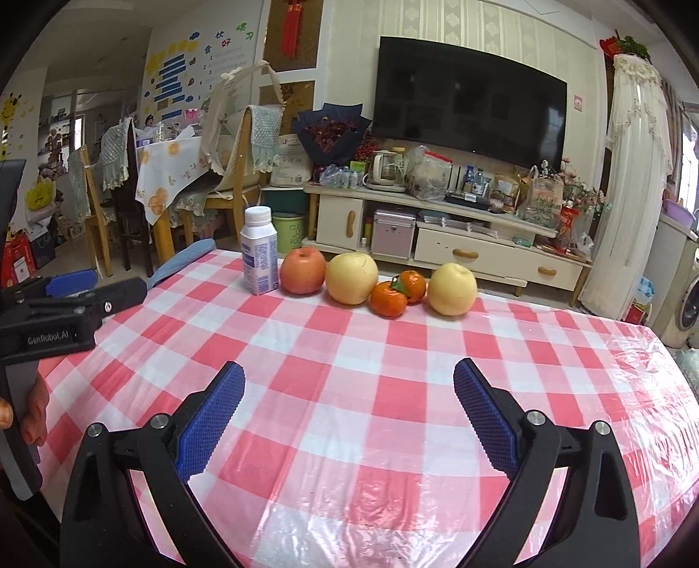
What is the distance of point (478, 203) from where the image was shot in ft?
4.259

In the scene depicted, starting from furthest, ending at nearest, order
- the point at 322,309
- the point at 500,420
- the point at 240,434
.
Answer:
the point at 322,309
the point at 240,434
the point at 500,420

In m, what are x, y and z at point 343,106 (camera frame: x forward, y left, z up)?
(1.380, 0.048, 1.124)

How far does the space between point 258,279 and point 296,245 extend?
1.294m

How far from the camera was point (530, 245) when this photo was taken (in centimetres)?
126.9

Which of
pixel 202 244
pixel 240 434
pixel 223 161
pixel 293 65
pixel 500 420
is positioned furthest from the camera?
pixel 293 65

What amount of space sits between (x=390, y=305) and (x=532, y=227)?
1305mm

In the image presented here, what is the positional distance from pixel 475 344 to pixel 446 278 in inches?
4.21

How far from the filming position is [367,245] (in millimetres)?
1508

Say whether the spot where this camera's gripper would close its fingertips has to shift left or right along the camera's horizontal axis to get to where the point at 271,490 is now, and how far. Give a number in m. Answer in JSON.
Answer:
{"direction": "left", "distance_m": 0.065}

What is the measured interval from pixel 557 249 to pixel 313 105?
5.714ft

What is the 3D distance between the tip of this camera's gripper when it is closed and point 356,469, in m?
0.133

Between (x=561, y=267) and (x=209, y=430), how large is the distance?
5.738 feet

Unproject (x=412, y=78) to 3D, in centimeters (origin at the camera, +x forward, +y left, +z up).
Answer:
(118.8, -35.9, 123.4)

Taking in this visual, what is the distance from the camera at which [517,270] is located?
1.319 metres

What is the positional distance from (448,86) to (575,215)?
1042 millimetres

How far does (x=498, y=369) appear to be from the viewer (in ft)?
0.991

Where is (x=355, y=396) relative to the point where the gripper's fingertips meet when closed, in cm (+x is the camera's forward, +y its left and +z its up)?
(13.6, -0.3, -7.5)

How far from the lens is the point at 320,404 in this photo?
252mm

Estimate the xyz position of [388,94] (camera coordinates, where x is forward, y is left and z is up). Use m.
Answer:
(1.271, -0.219, 1.145)

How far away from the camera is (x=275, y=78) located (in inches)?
46.87

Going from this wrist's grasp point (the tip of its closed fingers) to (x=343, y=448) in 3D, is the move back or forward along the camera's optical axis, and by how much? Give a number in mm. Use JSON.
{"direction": "forward", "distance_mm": 80}

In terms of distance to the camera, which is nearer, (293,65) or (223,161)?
(223,161)

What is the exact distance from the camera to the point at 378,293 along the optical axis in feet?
1.268

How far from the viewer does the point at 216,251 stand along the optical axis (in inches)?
22.26

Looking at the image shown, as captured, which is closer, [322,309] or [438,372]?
[438,372]

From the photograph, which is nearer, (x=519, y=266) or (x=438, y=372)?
(x=438, y=372)
